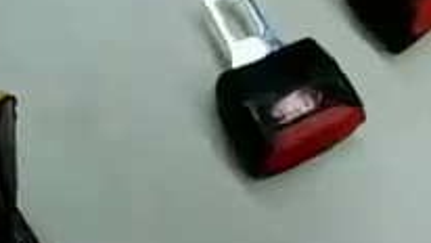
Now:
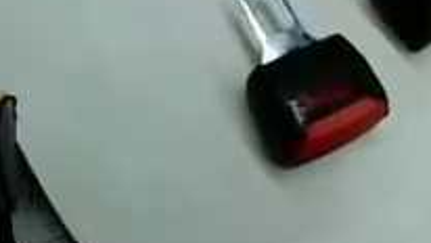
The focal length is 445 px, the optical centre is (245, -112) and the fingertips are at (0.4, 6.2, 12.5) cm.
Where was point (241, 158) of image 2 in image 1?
[212, 167]
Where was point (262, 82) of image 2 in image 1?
[231, 89]
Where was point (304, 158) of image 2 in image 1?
[275, 168]
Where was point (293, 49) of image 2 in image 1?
[263, 54]
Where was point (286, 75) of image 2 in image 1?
[255, 82]
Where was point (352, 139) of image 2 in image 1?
[327, 147]
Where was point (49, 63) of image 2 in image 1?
[25, 71]
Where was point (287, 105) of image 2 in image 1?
[256, 114]
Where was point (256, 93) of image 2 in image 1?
[225, 101]
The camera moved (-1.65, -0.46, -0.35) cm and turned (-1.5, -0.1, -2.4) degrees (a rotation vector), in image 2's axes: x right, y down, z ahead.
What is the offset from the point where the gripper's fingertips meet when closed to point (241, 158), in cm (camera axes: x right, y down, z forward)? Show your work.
Same point in image 1: (212, 167)
Lens distortion: too large to triangulate
Depth: about 16.6 cm
Right of the camera: about -0.2 cm
Down from the camera: about 11.6 cm
Offset = (right, down, depth) - fingertips = (-0.2, 11.6, 16.6) - (0.4, 6.2, 12.5) = (-0.6, 5.4, 4.1) cm
Would closing now pinch that exact spot? no
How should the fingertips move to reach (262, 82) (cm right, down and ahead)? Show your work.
Same point in image 1: (231, 89)
Lens distortion: too large to triangulate
Depth: about 17.5 cm
Right of the camera: about 0.7 cm
Down from the camera: about 8.2 cm
Offset = (right, down, depth) - fingertips = (0.7, 8.2, 17.5) - (0.4, 6.2, 12.5) = (0.3, 2.0, 5.0) cm
Would closing now pinch that exact spot? no
